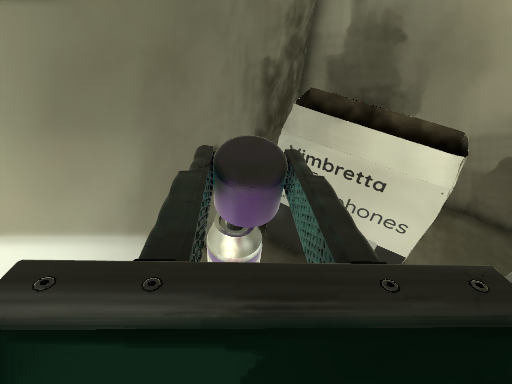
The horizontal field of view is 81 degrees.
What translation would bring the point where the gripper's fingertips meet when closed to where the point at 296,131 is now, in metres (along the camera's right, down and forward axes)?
(0.043, -0.037, 0.074)

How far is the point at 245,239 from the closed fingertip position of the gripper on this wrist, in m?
0.058

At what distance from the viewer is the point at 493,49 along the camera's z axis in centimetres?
33.6

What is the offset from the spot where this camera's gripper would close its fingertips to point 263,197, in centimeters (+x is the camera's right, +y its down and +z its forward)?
(1.0, 2.3, -3.1)

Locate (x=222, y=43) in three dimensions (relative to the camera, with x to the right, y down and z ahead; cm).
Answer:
(-2.8, -12.5, 25.0)

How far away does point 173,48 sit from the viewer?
0.669ft

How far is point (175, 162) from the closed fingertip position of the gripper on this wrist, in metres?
0.081

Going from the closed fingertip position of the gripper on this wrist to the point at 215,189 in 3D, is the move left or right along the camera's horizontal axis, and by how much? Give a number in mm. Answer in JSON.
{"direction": "left", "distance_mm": 21}

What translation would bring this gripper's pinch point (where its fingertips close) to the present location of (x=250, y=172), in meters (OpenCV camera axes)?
(0.002, 0.008, -0.034)

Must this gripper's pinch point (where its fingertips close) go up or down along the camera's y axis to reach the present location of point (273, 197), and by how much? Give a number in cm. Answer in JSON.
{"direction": "down", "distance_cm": 2.3}

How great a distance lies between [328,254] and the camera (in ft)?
0.350

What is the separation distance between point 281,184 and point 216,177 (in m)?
0.039

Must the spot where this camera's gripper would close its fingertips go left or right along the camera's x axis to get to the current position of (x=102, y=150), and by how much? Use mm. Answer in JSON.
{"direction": "left", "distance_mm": 90}

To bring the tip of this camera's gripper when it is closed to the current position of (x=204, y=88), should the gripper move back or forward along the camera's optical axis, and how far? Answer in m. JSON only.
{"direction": "forward", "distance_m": 0.045}

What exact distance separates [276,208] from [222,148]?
5.4 centimetres

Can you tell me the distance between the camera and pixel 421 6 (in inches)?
13.59

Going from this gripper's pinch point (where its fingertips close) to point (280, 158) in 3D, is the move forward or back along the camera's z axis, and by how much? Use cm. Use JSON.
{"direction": "back", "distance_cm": 2.5}

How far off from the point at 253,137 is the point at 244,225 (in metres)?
0.058

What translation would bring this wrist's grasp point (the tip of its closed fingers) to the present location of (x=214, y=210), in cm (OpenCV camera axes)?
(-4.6, 4.3, 16.0)

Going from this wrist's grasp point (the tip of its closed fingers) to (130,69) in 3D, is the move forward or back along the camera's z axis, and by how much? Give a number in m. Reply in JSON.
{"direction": "back", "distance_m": 0.028}
